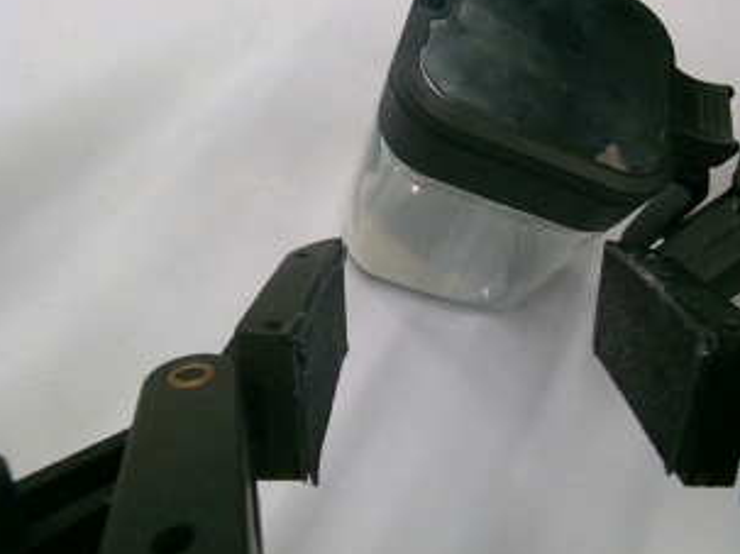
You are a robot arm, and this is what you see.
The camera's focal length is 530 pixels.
camera to the point at column 164, row 347 distance pls
17.0 centimetres or so.
How far is the point at column 250, row 255 from me, looking through this camera?
18.7 centimetres from the camera.
What's the camera depth reading for the point at column 489, row 142?
The camera is 11.6 centimetres from the point at column 489, row 142.
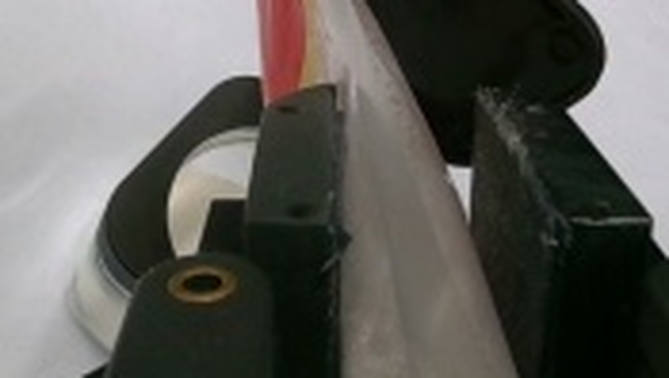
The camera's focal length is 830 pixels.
camera to the point at column 135, row 147 distance pls
30.9 centimetres or so.
How far is the point at column 9, row 147 from me, looking through this camera?
29.0 centimetres from the camera.
What's the camera depth reading for the point at column 215, row 303?
The camera is 7.3 centimetres from the point at column 215, row 303.
